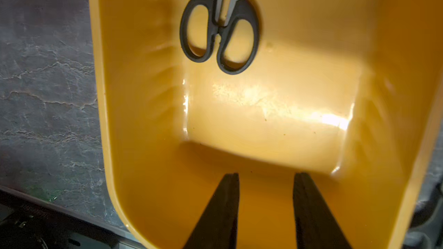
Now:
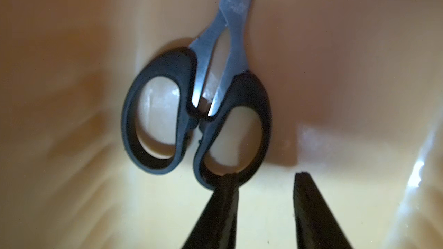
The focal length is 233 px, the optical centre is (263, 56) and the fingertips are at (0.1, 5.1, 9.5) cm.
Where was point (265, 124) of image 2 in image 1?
[255, 31]
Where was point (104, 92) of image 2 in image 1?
[171, 14]
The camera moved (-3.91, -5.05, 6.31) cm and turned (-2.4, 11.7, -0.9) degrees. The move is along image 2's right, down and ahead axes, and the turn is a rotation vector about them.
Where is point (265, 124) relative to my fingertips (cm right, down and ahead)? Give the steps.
Match in image 1: (255, 31)
Lens distortion: small
With the camera's turn undone = (255, 31) rotated by (2.4, -11.7, 0.9) degrees = (207, 20)
Parallax in y = 20 - 124 = -104 px
Pixels from centre = 20 - 56 = -36 px
Depth = (focal length × move down - pixels from centre × move ahead) / parallax = (233 × (-5.05) - (-36) × 6.31) / (-104) = (-1176.65 - (-227.16)) / (-104) = -949.49 / (-104) = 9.1 cm
Right of the camera ≈ 0.1 cm
Down from the camera ≈ 2.5 cm
Offset = (right, down, depth) - fingertips = (0.1, 2.5, 9.1) - (0.1, 5.1, 9.5) = (0.0, -2.6, -0.4) cm
Is that point where the fingertips would close? no
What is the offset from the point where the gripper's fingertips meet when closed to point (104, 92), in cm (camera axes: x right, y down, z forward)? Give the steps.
Match in image 1: (171, 14)
Lens distortion: small
With the camera's turn undone = (171, 14) rotated by (2.4, -11.7, 0.9) degrees = (110, -4)
Parallax in y = -4 - 92 = -96 px
Pixels from centre = -4 - 56 = -60 px
Depth = (focal length × move down - pixels from centre × move ahead) / parallax = (233 × (-5.05) - (-60) × 6.31) / (-96) = (-1176.65 - (-378.6)) / (-96) = -798.05 / (-96) = 8.3 cm
Right of the camera = (x - centre x) × depth / focal length = (104 - 263) × 8.3 / 233 = -5.7 cm
Down from the camera = (y - centre y) × depth / focal length = (92 - 56) × 8.3 / 233 = 1.3 cm
Offset = (right, down, depth) - fingertips = (-5.7, 1.3, 8.3) - (0.1, 5.1, 9.5) = (-5.8, -3.8, -1.2) cm
Is that point where the fingertips would close? no
